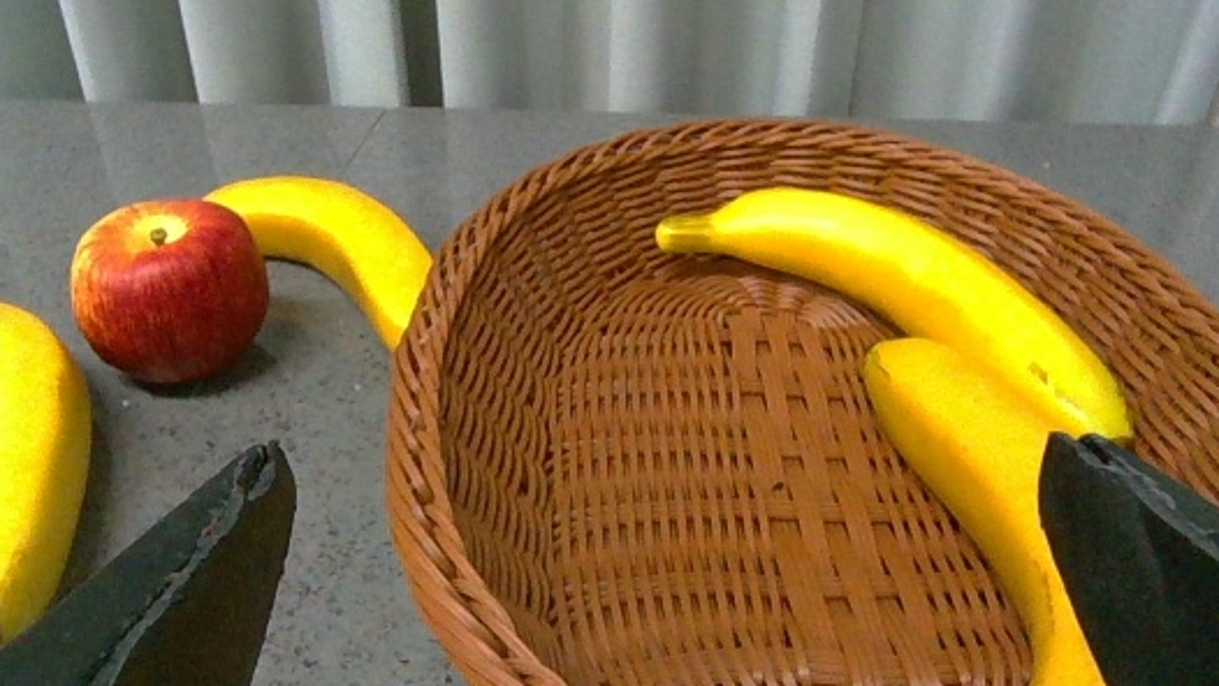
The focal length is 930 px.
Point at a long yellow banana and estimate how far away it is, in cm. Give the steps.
Position in the image: (325, 225)
Edges: (306, 263), (360, 190)
Size in the image = √((360 - 306)² + (263 - 190)²) = 91 px
Real size ≈ 4.2 cm
Distance = focal length × real size / size in the image = 930 × 4.2 / 91 = 42.9 cm
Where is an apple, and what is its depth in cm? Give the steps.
Position in the image: (168, 272)
Edges: (169, 200), (169, 383)
Size in the image = 383 - 200 = 183 px
Real size ≈ 7.1 cm
Distance = focal length × real size / size in the image = 930 × 7.1 / 183 = 36.1 cm
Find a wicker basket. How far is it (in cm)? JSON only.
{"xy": [677, 557], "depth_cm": 27.4}
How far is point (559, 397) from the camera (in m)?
0.34
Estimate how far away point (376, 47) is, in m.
0.62
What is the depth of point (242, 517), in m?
0.09
